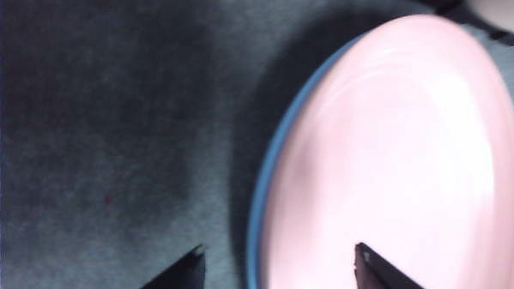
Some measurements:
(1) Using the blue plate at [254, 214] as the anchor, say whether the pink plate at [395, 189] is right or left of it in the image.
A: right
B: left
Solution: A
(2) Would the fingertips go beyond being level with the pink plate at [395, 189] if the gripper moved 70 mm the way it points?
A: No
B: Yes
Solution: A
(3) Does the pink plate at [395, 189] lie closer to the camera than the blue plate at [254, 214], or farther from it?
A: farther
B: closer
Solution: A
